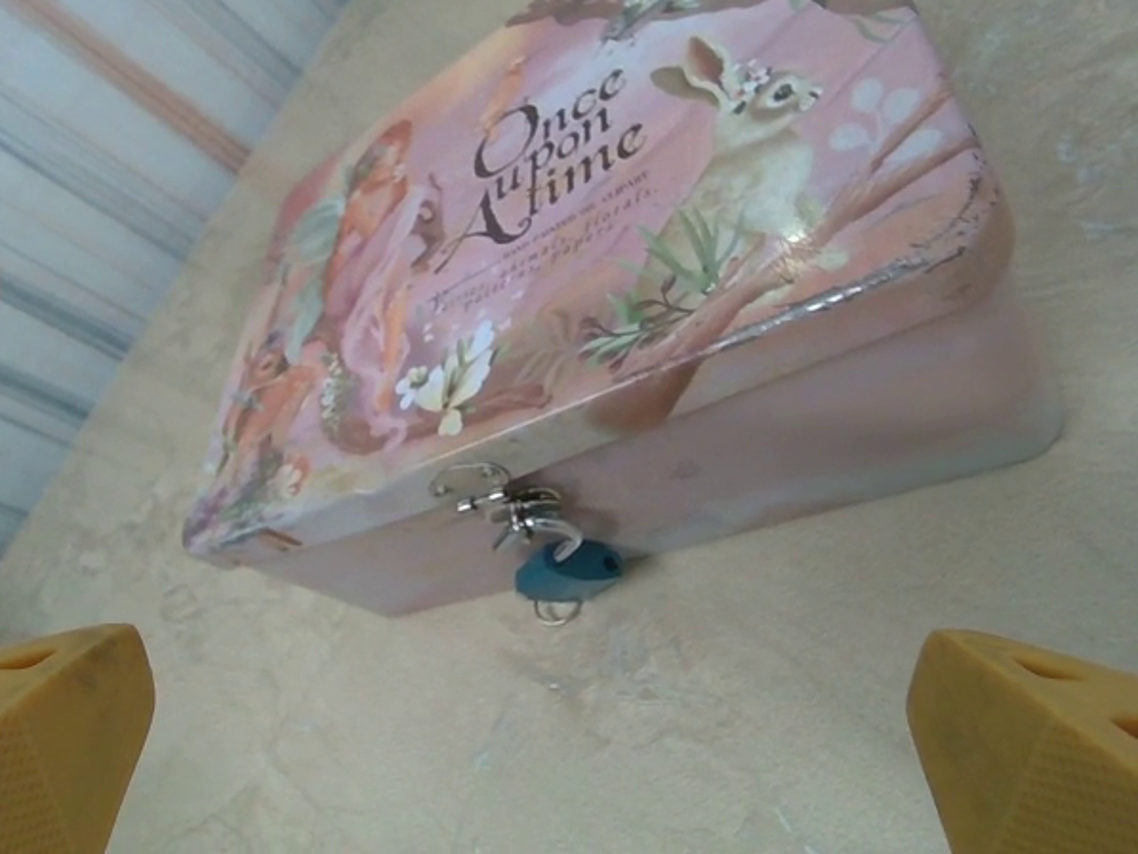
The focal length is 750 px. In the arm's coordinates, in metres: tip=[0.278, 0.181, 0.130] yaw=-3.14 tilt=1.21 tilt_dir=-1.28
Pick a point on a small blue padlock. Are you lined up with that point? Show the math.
Small blue padlock: pixel (565, 570)
Spot straight below the gripper: (845, 793)
Offset right in the picture ≈ -0.057 m
Offset up in the picture ≈ 0.059 m
Picture right, in the arm's axes = (cos(yaw), sin(yaw)) = (cos(-3.14), sin(-3.14)) = (-1.000, -0.002)
Picture up, in the arm's axes = (-sin(yaw), cos(yaw)) = (0.002, -1.000)
Move = offset right × picture right + offset up × picture up = -0.057 × (-1.000, -0.002) + 0.059 × (0.002, -1.000) = (0.057, -0.059) m
Goal = tip + move = (0.278, 0.181) + (0.057, -0.059) = (0.335, 0.122) m
Distance to move = √(0.057² + (-0.059)²) = 0.082 m
Lined up (within 0.02 m)? 0.082 ≥ 0.02, so no
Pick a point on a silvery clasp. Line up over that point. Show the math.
Silvery clasp: pixel (500, 496)
Spot straight below the gripper: (845, 793)
Offset right in the picture ≈ -0.047 m
Offset up in the picture ≈ 0.061 m
Picture right, in the arm's axes = (cos(yaw), sin(yaw)) = (cos(-3.14), sin(-3.14)) = (-1.000, -0.002)
Picture up, in the arm's axes = (-sin(yaw), cos(yaw)) = (0.002, -1.000)
Move = offset right × picture right + offset up × picture up = -0.047 × (-1.000, -0.002) + 0.061 × (0.002, -1.000) = (0.047, -0.061) m
Goal = tip + move = (0.278, 0.181) + (0.047, -0.061) = (0.325, 0.120) m
Distance to move = √(0.047² + (-0.061)²) = 0.077 m
Lined up already (within 0.02 m)? 0.077 ≥ 0.02, so no
